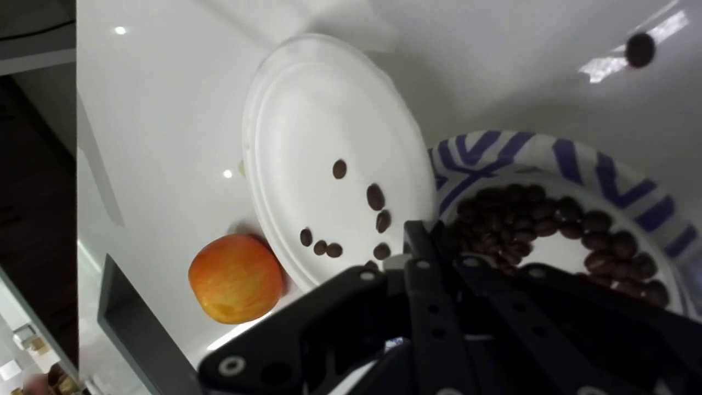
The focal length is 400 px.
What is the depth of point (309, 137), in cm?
21.5
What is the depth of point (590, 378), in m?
0.073
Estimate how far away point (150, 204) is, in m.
0.464
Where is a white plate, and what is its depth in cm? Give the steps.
Location: (325, 113)
Edges: (284, 43), (373, 259)
Apparent size = sqrt((373 - 284)**2 + (259 - 43)**2) = 234 px
Physical size ~ 11.7 cm
Depth = focal length * physical size / apparent size = 400 * 11.7 / 234 = 20.0 cm
